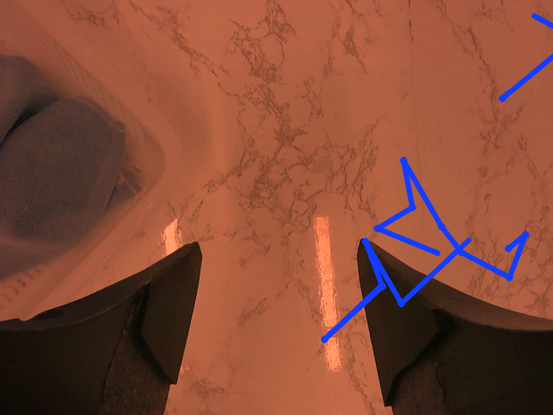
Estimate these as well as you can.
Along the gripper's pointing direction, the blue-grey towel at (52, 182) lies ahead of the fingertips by 0.109 m.
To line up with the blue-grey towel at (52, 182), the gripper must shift left.
